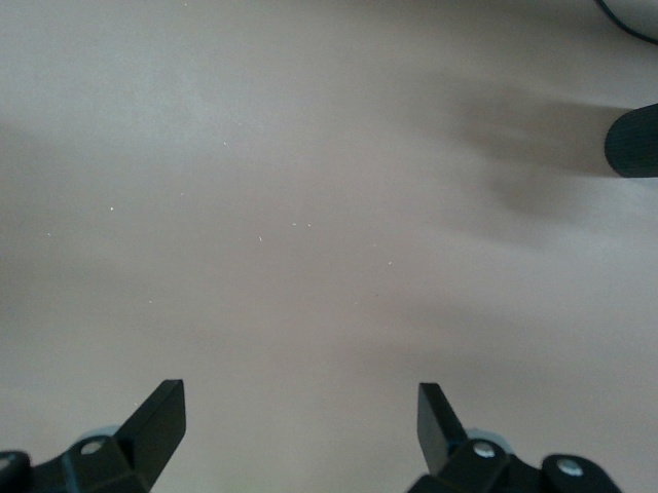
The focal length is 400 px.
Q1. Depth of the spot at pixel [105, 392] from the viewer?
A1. Somewhere near 24.4 inches.

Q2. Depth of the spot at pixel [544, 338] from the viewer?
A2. Somewhere near 23.9 inches.

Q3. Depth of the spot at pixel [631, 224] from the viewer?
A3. Somewhere near 22.8 inches.

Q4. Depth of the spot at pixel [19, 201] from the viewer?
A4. Somewhere near 22.6 inches.

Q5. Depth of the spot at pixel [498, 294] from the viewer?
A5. Somewhere near 23.5 inches.

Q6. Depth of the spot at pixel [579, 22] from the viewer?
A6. Somewhere near 21.2 inches.

